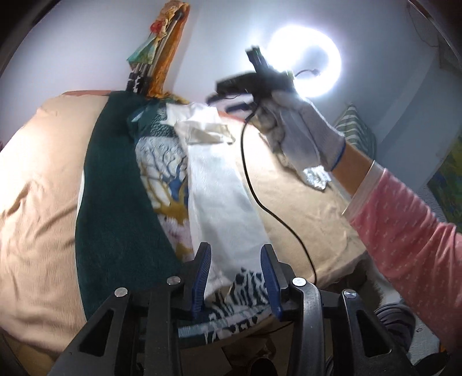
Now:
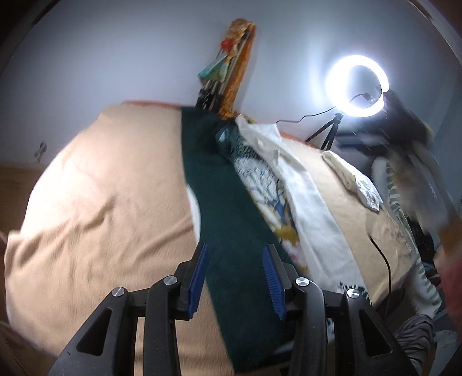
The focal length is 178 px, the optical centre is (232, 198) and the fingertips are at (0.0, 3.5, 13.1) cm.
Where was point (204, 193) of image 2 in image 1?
[94, 173]
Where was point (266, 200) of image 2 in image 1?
[161, 176]
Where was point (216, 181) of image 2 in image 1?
[110, 161]
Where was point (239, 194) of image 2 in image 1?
[130, 172]
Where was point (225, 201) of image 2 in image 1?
[112, 179]
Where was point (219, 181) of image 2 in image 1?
[114, 160]
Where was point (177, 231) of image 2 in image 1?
[65, 210]
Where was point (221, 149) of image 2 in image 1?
[130, 129]
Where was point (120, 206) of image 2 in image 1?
[32, 191]
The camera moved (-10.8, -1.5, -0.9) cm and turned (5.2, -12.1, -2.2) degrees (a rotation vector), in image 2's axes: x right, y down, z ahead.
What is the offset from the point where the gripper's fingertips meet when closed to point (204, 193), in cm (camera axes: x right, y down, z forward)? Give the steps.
In image 1: (94, 173)
Lens distortion: too large to triangulate
Estimated depth ≈ 23.9 cm
Right of the camera = (x - centre x) × depth / focal length = (204 - 232) × 23.9 / 178 = -3.8 cm
Down from the camera = (y - centre y) × depth / focal length = (193 - 198) × 23.9 / 178 = -0.7 cm
Offset = (right, down, depth) - fingertips = (-3.8, -0.7, 23.9) - (0.0, 3.5, 13.1) = (-3.8, -4.2, 10.8) cm
Between the fingers? no
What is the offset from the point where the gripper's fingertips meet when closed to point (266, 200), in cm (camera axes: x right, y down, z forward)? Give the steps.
In image 1: (161, 176)
Lens distortion: too large to triangulate
Estimated depth ≈ 28.6 cm
Right of the camera = (x - centre x) × depth / focal length = (266 - 232) × 28.6 / 178 = 5.5 cm
Down from the camera = (y - centre y) × depth / focal length = (200 - 198) × 28.6 / 178 = 0.3 cm
Offset = (right, down, depth) - fingertips = (5.5, 0.3, 28.6) - (0.0, 3.5, 13.1) = (5.5, -3.2, 15.5) cm
Between the fingers? no
